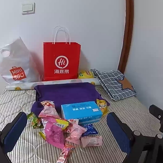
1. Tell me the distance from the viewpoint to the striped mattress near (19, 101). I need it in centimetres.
around 42.3 centimetres
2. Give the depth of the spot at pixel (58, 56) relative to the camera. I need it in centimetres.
around 55.9 centimetres
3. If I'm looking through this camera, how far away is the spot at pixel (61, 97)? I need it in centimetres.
around 51.1 centimetres
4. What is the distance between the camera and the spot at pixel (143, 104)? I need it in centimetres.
around 64.4 centimetres
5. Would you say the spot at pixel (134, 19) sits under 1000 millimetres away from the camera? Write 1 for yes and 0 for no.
1
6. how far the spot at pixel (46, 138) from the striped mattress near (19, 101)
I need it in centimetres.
around 27.9 centimetres
